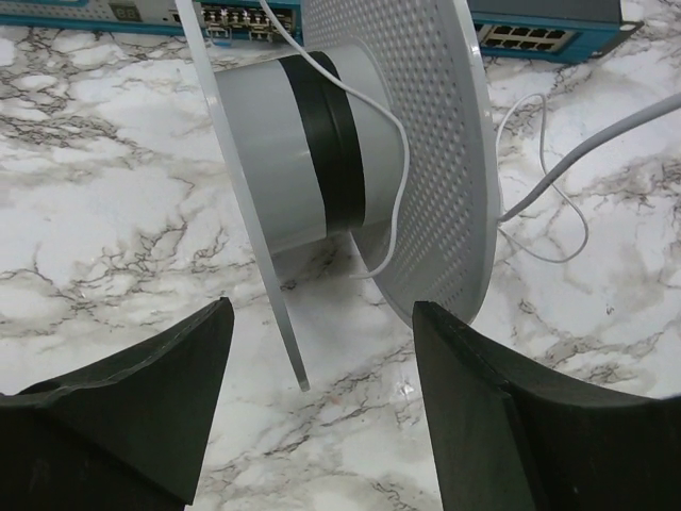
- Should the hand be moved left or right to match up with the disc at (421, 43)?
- right
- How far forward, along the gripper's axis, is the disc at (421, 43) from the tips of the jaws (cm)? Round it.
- approximately 4 centimeters
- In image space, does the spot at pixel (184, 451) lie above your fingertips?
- no
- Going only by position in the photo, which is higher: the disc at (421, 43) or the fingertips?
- the disc at (421, 43)
